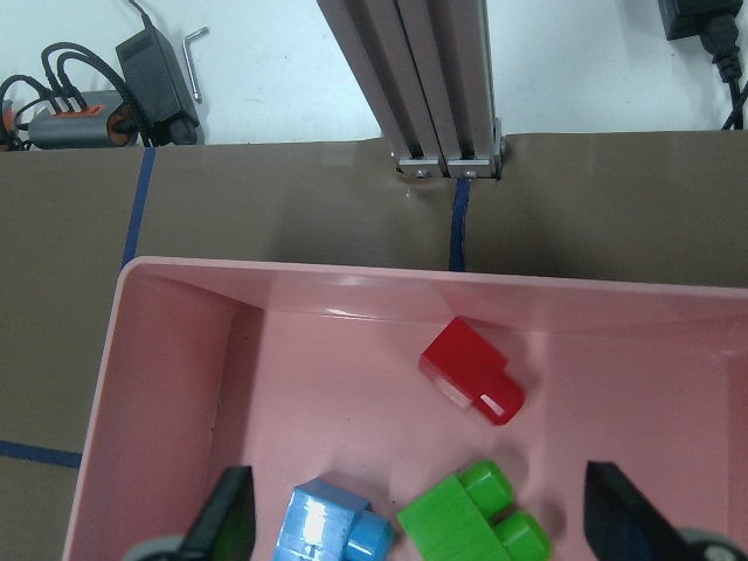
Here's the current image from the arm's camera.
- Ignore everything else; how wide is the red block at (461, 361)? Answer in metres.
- Best guess: 0.038 metres.
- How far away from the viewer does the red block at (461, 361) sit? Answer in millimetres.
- About 303 millimetres from the camera.
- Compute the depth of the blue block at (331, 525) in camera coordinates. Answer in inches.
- The camera is 11.7 inches from the blue block at (331, 525).
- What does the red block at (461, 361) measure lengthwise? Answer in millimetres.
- around 60 millimetres
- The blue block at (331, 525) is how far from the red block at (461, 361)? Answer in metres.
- 0.114 metres
